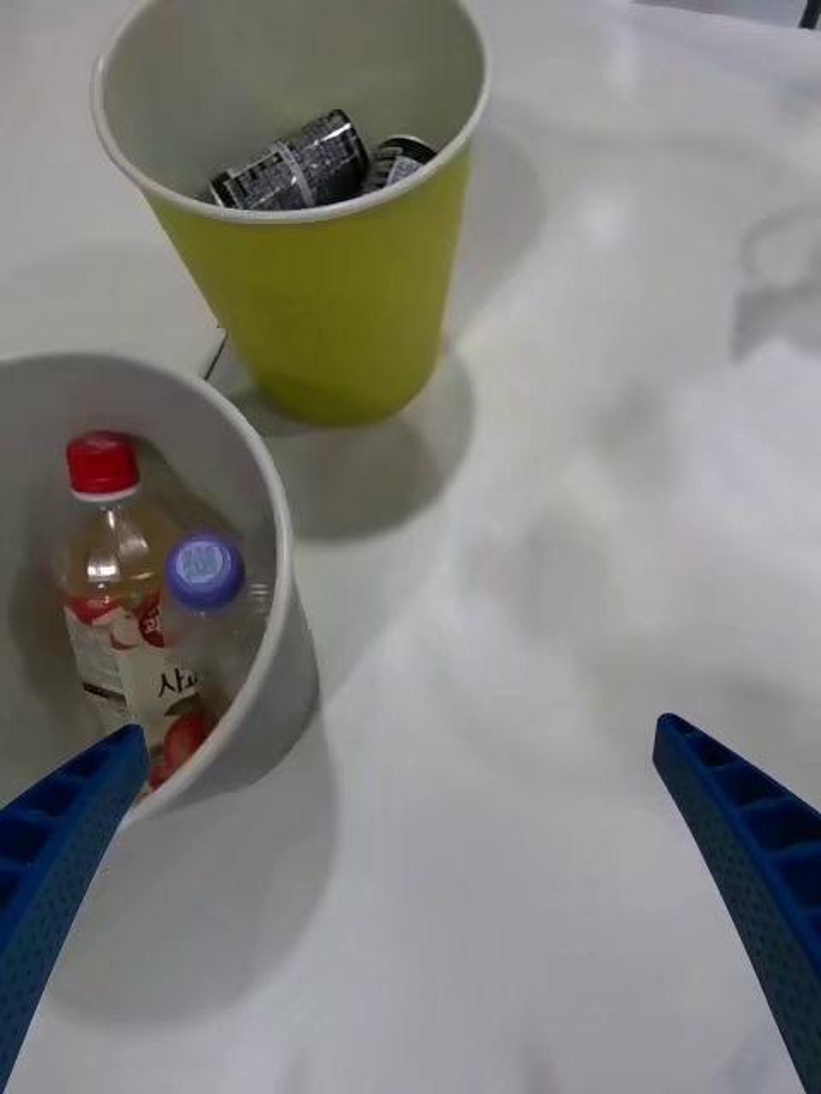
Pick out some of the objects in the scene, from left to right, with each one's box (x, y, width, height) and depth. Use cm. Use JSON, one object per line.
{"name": "plastic bottle with red cap", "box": [58, 431, 154, 357], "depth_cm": 32.4}
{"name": "yellow-green bucket", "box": [92, 0, 397, 424], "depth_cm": 38.4}
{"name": "black can", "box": [209, 109, 160, 103], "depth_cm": 43.7}
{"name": "black can", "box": [363, 135, 73, 60], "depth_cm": 40.6}

